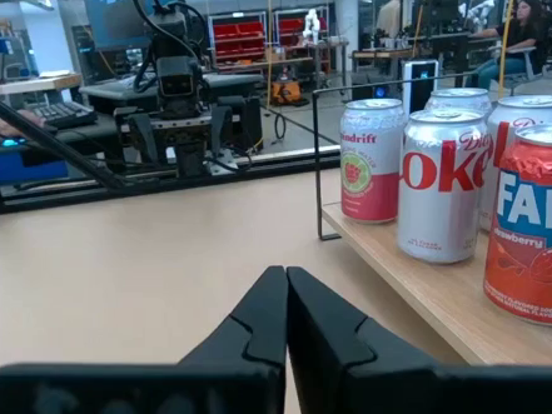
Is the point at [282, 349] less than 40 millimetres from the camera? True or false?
False.
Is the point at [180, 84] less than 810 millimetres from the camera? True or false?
True.
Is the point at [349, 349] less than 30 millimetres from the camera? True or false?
False.
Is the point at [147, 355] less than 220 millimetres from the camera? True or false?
False.
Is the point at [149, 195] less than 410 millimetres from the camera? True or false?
False.
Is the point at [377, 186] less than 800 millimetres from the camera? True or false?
True.
